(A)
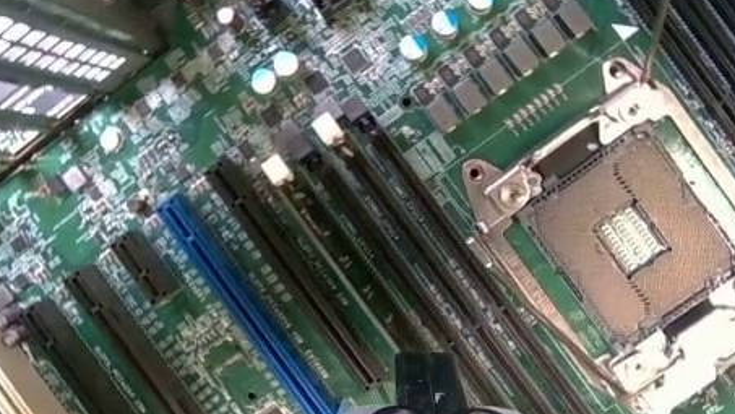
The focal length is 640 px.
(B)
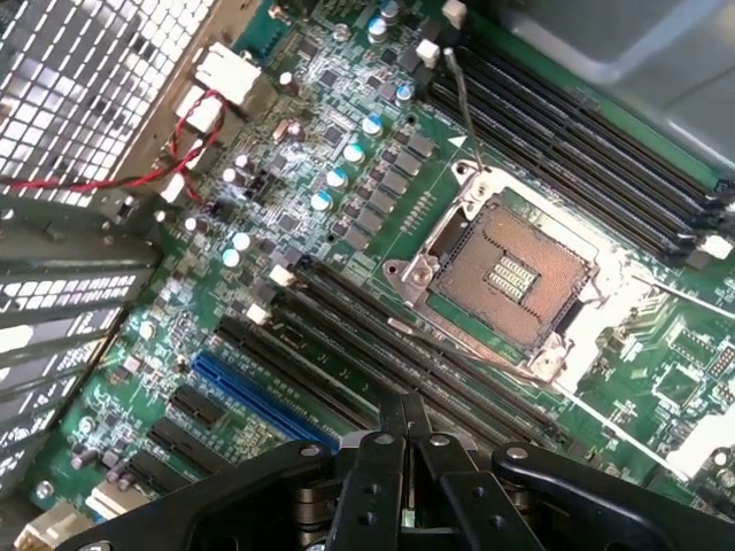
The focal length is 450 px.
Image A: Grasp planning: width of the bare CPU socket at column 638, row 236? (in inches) 2 inches, roughly.
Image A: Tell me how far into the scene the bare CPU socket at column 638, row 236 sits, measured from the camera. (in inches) Roughly 8 inches.
